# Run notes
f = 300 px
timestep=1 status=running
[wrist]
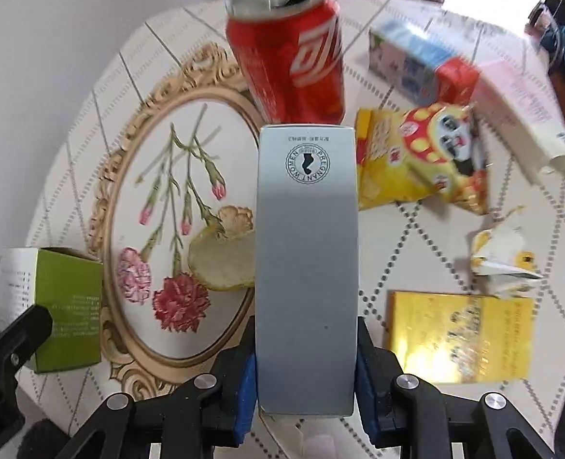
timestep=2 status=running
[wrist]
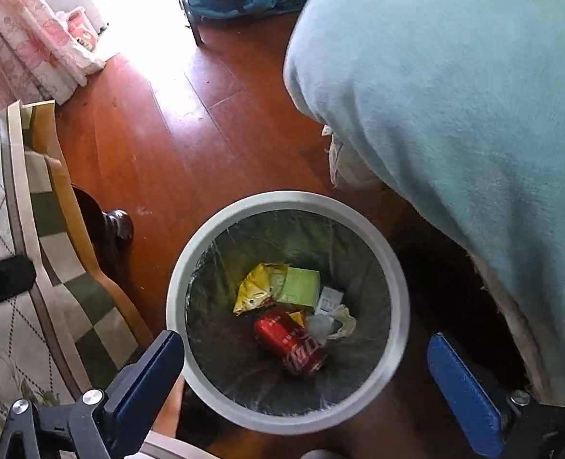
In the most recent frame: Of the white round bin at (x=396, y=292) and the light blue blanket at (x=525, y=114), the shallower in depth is the light blue blanket.
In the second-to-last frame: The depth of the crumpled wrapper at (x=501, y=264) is 162 millimeters.
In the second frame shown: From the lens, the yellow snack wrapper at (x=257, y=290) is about 401 millimeters away.
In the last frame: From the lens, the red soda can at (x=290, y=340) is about 398 millimeters away.
